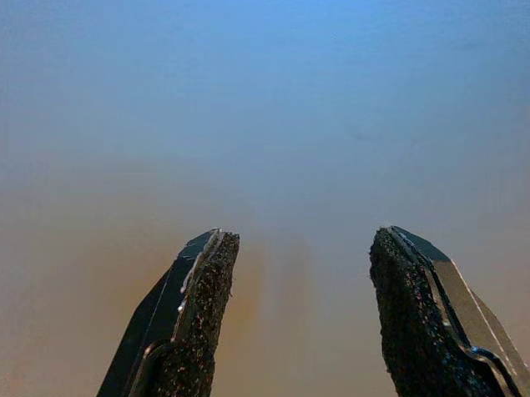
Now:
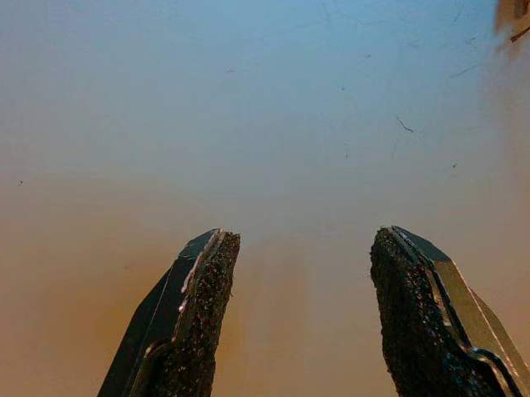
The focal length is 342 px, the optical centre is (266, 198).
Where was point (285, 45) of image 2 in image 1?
[240, 61]
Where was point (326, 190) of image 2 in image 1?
[282, 205]
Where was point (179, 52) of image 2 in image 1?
[134, 72]
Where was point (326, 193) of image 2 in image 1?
[282, 208]
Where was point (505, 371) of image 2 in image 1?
on the gripper
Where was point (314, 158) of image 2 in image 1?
[270, 173]
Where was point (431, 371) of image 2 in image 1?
on the gripper
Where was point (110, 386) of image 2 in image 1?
on the gripper
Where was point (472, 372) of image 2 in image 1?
on the gripper
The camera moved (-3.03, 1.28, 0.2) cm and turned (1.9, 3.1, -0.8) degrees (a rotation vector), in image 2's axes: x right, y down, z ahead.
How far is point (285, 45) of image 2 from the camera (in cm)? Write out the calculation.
Same point in image 1: (240, 61)
Lens distortion: small
With the camera's turn undone = (240, 61) rotated by (-1.9, -3.1, 0.8) degrees = (224, 73)
Disparity in x = 224 - 285 = -61 px
Pixels from centre = 224 - 266 = -42 px
Depth = (focal length × move right - pixels from centre × move ahead) / disparity = (342 × (-3.03) - (-42) × 0.2) / (-61) = (-1036.26 - (-8.4)) / (-61) = -1027.86 / (-61) = 16.9 cm
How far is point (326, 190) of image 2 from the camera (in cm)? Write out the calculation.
Same point in image 1: (282, 205)
Lens distortion: small
With the camera's turn undone = (282, 205) rotated by (-1.9, -3.1, 0.8) degrees = (263, 216)
Disparity in x = 263 - 326 = -63 px
Pixels from centre = 263 - 266 = -3 px
Depth = (focal length × move right - pixels from centre × move ahead) / disparity = (342 × (-3.03) - (-3) × 0.2) / (-63) = (-1036.26 - (-0.6)) / (-63) = -1035.66 / (-63) = 16.4 cm
